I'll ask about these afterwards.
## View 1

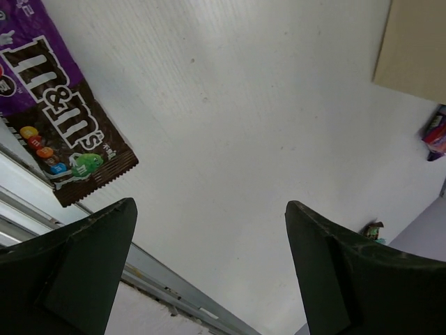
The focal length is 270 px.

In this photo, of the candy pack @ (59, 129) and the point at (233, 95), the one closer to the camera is the candy pack @ (59, 129).
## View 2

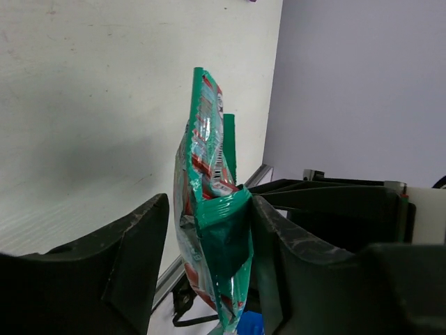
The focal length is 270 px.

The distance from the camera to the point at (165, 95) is 25.7 centimeters.
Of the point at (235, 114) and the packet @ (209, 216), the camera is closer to the packet @ (209, 216).
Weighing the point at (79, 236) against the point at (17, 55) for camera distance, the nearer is the point at (17, 55).
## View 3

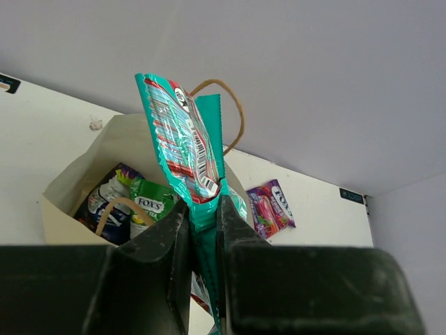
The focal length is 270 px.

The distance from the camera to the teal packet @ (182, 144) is 12.1 centimeters.
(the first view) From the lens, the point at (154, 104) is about 20.8 centimeters away.
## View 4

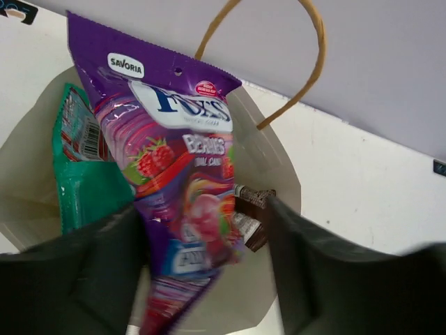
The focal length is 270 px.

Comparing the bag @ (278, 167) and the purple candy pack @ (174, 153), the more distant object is the bag.
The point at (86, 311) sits 7.8 centimeters from the camera.
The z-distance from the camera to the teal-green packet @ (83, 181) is 18.3 centimeters.
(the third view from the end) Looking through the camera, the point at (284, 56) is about 53.2 centimeters away.
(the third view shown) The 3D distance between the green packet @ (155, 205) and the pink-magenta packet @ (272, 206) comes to 36.4 centimeters.
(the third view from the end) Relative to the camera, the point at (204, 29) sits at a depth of 27.9 centimeters.
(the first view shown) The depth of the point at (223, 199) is 30.8 centimeters.
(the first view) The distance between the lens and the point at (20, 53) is 13.7 centimeters.
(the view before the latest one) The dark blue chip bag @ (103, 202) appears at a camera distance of 37.8 centimeters.
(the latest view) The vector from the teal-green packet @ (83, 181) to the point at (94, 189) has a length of 0.8 centimeters.
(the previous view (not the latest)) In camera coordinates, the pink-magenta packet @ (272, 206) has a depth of 66.4 centimeters.
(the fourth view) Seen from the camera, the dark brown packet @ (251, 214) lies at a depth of 25.2 centimeters.
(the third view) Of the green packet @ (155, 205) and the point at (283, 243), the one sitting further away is the point at (283, 243).
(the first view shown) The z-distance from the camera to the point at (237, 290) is 44.5 centimeters.
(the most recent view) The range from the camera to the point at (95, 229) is 9.4 centimeters.
